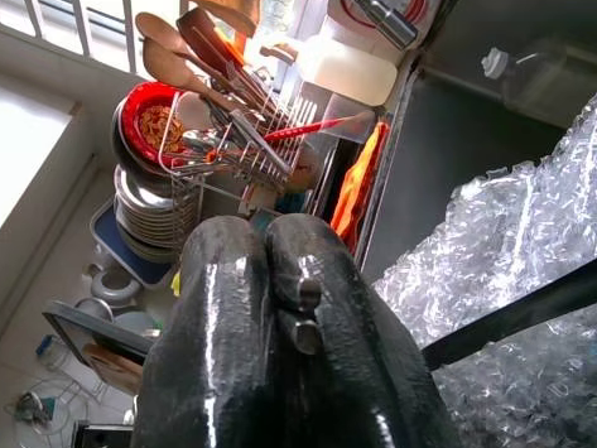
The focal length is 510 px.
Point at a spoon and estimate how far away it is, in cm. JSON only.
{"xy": [165, 67], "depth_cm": 79.9}
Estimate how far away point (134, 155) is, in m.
0.915
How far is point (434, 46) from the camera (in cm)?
62.1
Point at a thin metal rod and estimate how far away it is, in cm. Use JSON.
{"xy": [80, 10], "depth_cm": 91.3}
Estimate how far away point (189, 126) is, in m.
0.817
